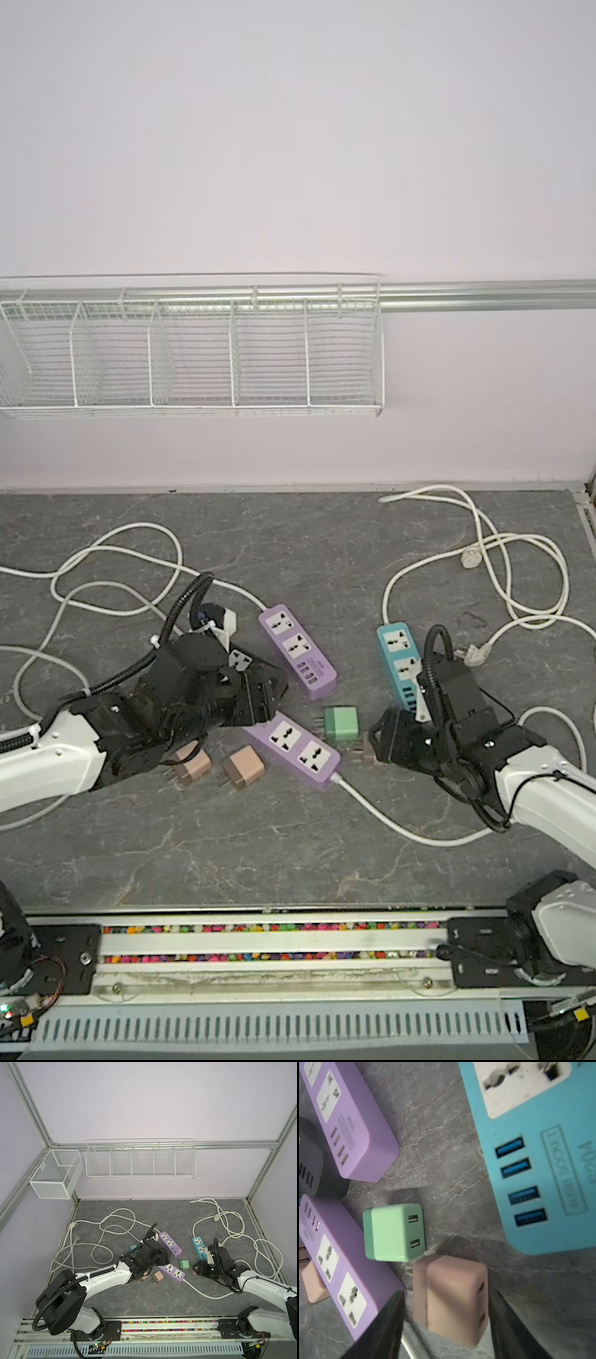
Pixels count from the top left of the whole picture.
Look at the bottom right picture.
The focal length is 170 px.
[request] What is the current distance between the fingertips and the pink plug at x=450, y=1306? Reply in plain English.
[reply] The gap between the jaw tips and the pink plug at x=450, y=1306 is about 0.5 centimetres.
